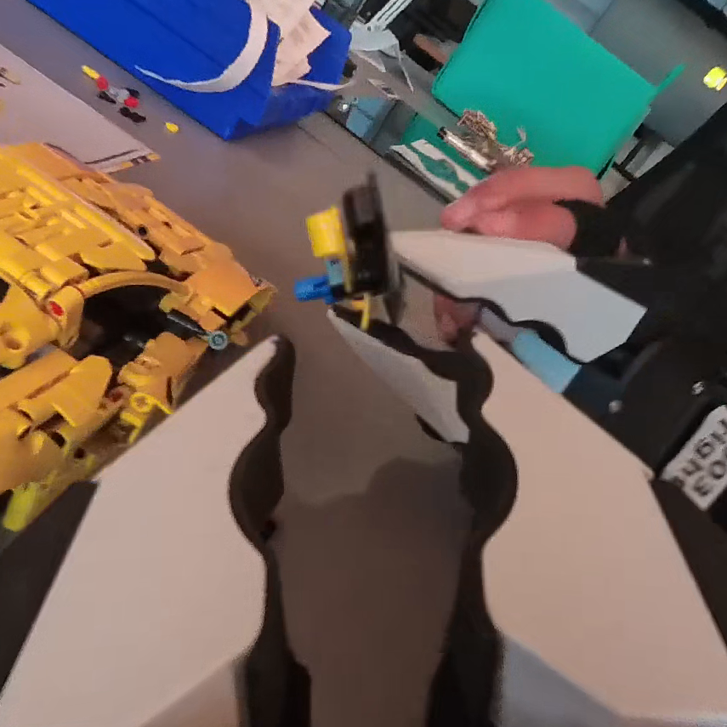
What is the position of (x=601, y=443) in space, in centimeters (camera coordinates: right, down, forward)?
(3.6, 1.2, 9.9)

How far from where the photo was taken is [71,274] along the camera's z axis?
22.1 centimetres

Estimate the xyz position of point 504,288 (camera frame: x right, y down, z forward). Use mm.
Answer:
(42, -21, 199)

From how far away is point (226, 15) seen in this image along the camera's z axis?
0.537m

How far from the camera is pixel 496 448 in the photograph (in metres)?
0.100

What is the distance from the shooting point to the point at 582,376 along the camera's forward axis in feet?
0.808

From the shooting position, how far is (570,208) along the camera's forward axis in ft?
0.752

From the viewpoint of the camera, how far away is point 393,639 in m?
0.266

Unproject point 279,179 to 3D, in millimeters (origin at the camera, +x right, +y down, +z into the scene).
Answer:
(-67, -151, 589)

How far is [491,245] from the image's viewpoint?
19.8cm

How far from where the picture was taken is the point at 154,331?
0.280 metres

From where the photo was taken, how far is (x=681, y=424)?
264 mm
